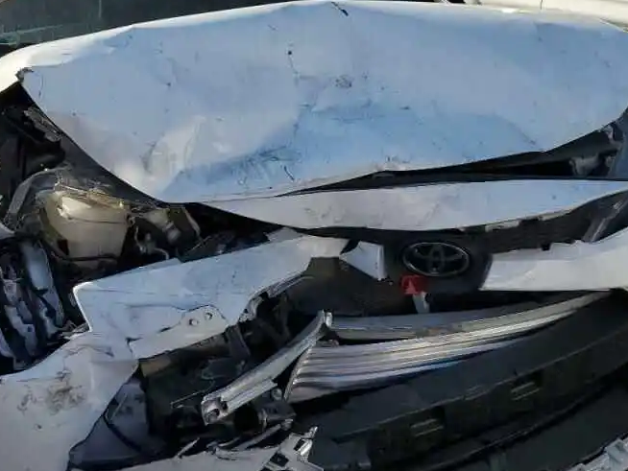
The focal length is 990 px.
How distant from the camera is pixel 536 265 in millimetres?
2251

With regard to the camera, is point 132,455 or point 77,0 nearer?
point 132,455

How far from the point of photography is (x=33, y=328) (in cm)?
224

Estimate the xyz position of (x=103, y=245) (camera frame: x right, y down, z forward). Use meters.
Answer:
(-0.52, 0.02, 2.40)

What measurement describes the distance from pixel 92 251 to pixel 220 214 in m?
0.35

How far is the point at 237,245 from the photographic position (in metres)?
2.21

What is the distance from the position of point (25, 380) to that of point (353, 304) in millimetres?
775

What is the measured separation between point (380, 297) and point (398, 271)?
13cm

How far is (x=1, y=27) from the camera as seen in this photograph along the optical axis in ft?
9.88

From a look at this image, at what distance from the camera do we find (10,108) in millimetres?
2653

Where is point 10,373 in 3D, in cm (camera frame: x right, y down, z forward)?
(-64, 29, 206)

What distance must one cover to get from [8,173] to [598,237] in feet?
4.90

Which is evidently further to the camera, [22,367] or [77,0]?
[77,0]

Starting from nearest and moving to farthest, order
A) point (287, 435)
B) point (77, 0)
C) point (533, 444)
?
point (287, 435) → point (533, 444) → point (77, 0)

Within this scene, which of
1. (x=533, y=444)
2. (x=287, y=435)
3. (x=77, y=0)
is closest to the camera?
(x=287, y=435)

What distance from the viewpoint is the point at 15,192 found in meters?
2.44

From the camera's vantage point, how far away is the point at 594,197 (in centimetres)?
234

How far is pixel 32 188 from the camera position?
2422mm

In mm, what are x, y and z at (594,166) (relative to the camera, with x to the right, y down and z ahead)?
(746, -184, 2662)

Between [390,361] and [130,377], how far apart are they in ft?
1.93

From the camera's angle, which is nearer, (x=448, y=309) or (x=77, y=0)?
(x=448, y=309)

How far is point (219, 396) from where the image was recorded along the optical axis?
1.96 meters

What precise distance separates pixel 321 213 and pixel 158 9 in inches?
53.0
